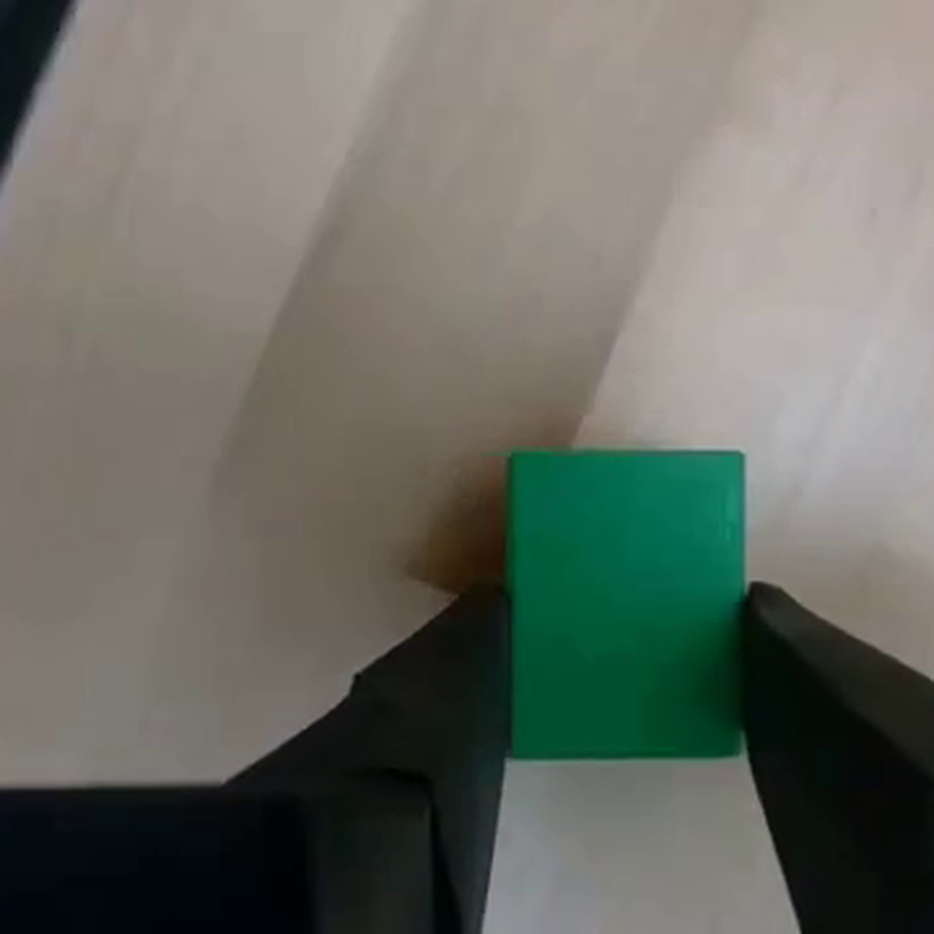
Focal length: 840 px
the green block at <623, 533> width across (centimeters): 2.7
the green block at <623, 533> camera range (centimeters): 10.1
